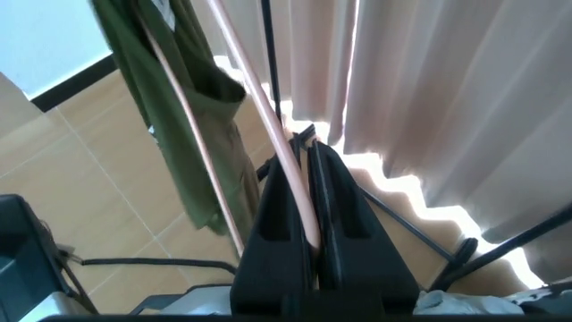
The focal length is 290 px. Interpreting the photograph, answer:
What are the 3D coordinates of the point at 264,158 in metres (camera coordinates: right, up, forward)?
(-0.077, 0.018, 1.169)

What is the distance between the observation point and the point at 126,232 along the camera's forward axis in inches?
44.42

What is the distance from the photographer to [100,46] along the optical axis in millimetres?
1578

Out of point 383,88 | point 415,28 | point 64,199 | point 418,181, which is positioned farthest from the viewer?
point 64,199

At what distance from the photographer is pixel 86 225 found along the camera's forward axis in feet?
3.836

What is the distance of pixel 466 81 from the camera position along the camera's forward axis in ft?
2.011

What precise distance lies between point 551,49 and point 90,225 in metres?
1.478

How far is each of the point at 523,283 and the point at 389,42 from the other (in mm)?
827

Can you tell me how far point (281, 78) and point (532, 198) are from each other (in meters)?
0.806

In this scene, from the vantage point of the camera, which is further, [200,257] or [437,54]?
[200,257]

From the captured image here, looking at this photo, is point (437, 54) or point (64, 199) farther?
point (64, 199)

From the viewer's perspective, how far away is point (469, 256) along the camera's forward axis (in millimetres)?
908

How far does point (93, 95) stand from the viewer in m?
1.543

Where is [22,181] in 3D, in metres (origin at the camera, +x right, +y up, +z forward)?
(-1.217, -0.082, 1.331)

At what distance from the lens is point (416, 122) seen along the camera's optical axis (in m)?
0.771

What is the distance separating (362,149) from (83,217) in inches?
45.58

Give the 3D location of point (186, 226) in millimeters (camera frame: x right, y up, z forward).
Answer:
(-374, -243, 1107)

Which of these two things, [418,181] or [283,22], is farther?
[418,181]

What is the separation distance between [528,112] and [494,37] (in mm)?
174

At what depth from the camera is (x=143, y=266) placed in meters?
1.052

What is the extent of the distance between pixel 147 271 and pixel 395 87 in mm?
1020

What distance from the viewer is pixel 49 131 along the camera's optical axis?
1.464 metres

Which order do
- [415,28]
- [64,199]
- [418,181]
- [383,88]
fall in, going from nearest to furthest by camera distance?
[415,28]
[383,88]
[418,181]
[64,199]
